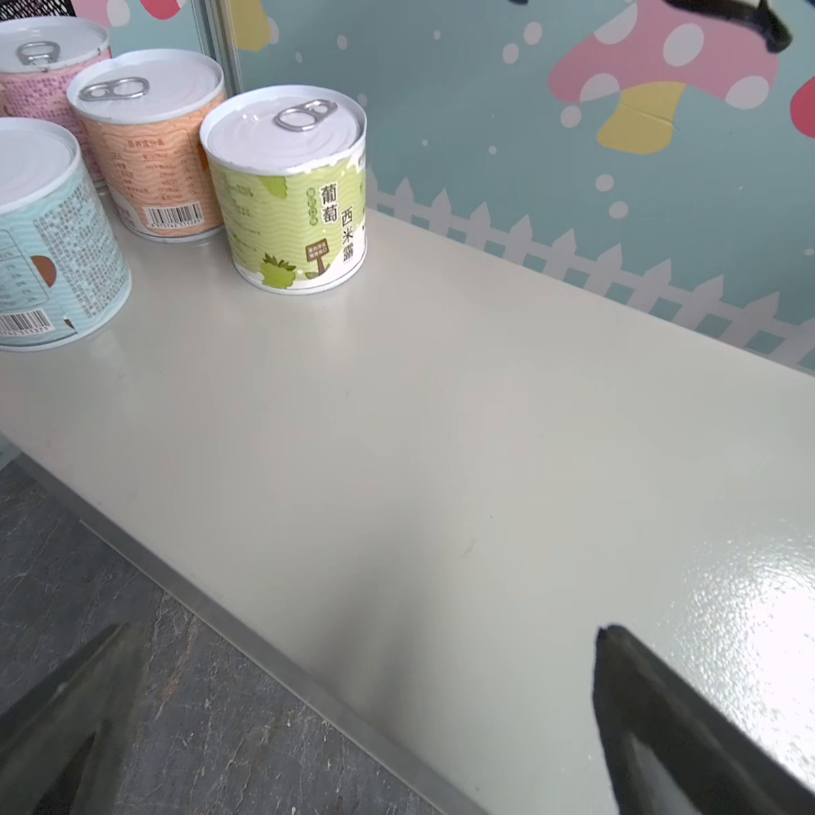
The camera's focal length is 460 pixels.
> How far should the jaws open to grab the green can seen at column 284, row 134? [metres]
0.067 m
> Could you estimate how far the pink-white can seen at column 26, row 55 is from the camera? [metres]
0.243 m
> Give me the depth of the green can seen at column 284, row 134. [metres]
0.204 m
